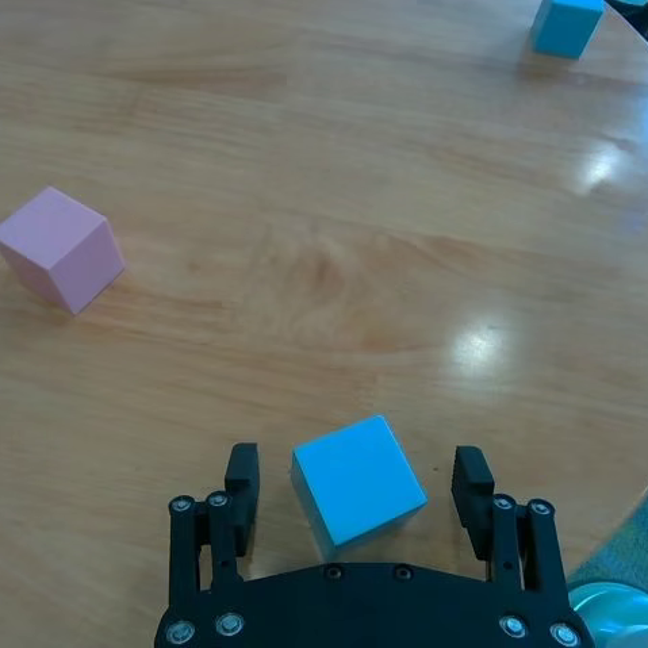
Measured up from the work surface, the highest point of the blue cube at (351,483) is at 3.2 cm.
